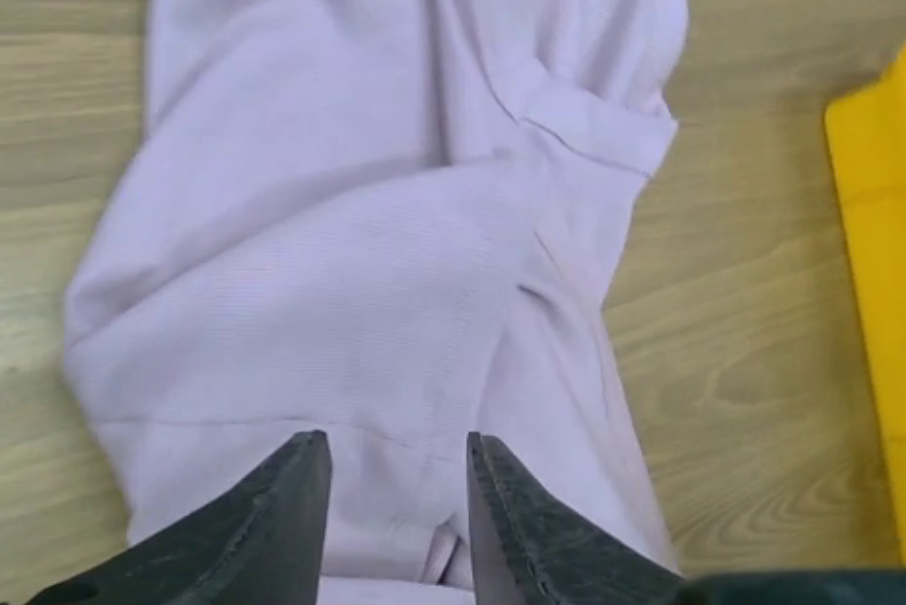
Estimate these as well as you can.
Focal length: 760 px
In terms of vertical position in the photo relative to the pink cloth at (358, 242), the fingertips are further down.
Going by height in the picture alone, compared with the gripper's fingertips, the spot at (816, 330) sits higher.
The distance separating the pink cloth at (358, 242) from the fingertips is 0.127 m.
